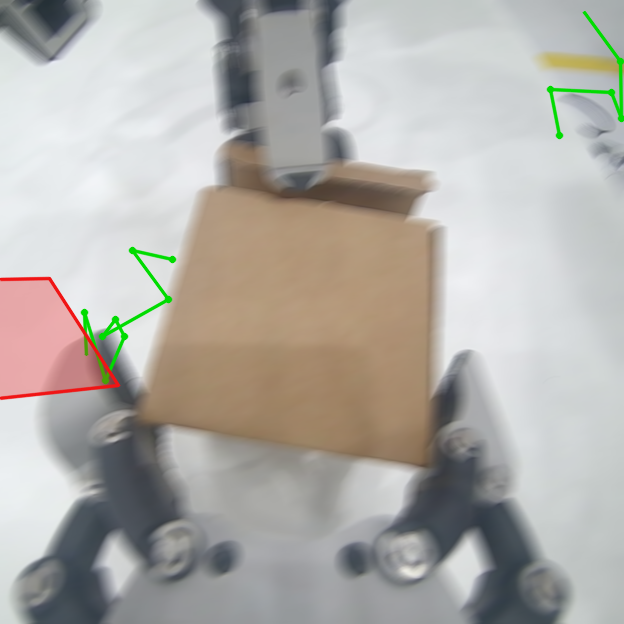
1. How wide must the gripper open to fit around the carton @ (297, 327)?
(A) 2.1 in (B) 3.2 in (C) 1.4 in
(B)
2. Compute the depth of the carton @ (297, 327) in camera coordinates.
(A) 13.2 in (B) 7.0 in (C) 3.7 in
(C)
